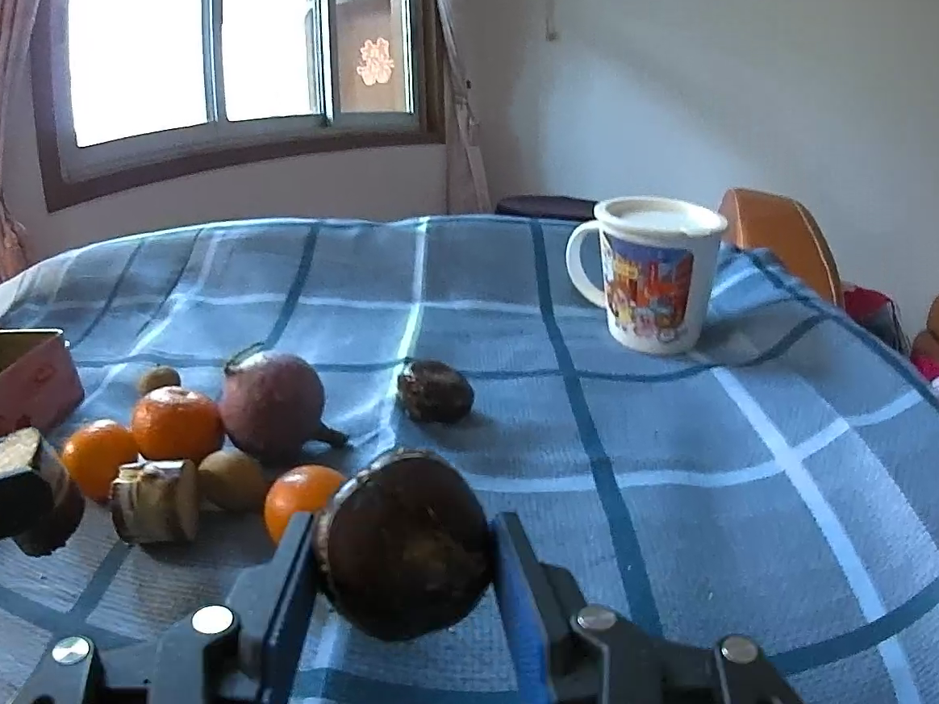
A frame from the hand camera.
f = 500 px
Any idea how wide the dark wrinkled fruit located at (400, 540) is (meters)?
0.039 meters

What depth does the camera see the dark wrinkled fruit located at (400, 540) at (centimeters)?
10.1 centimeters

